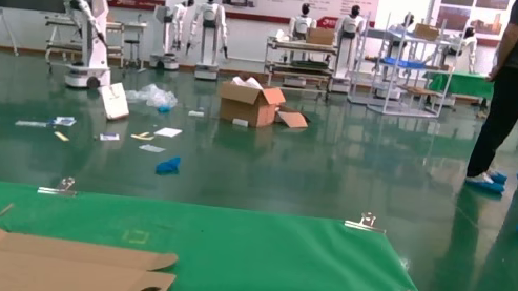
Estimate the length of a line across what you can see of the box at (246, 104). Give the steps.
Physical size: about 63.1 cm
Endpoints: (220, 102), (275, 108)
Apparent size = sqrt((275 - 220)^2 + (108 - 102)^2) = 55 px
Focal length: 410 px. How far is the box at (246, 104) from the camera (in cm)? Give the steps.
Distance from the camera = focal length * physical size / apparent size = 410 * 63.1 / 55 = 470.4 cm
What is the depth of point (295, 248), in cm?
69.9
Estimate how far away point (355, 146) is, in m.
4.238
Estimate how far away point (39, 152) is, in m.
3.100
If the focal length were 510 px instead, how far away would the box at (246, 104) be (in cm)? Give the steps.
Distance from the camera = focal length * physical size / apparent size = 510 * 63.1 / 55 = 585.1 cm
